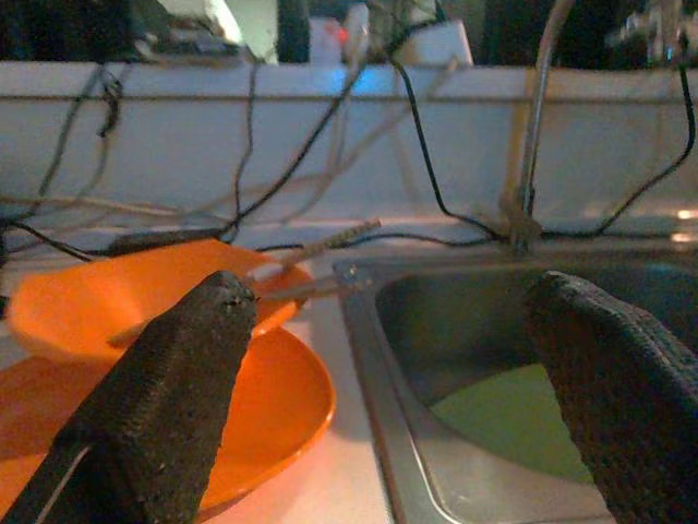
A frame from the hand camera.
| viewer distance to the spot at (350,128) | 56.2 cm |
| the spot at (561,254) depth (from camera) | 60.5 cm |
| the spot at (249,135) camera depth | 55.2 cm |
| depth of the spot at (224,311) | 8.5 cm |
